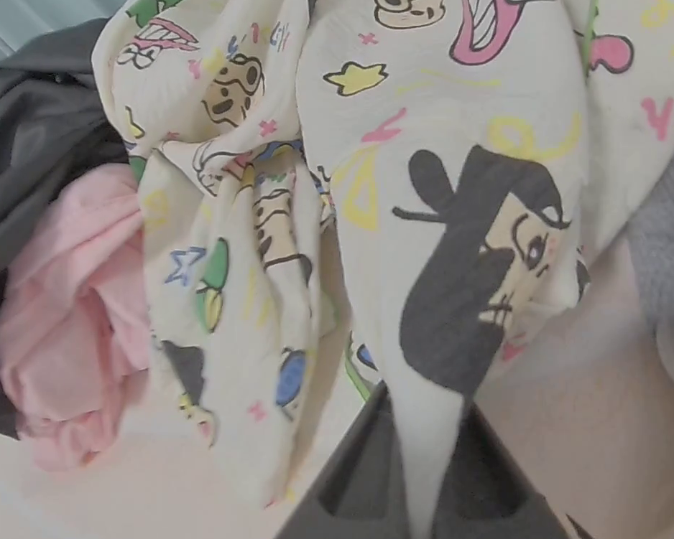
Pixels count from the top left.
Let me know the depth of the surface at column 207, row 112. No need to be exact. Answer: 16 cm
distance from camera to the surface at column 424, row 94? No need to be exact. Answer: 9 cm
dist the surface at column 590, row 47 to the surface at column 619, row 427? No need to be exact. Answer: 11 cm
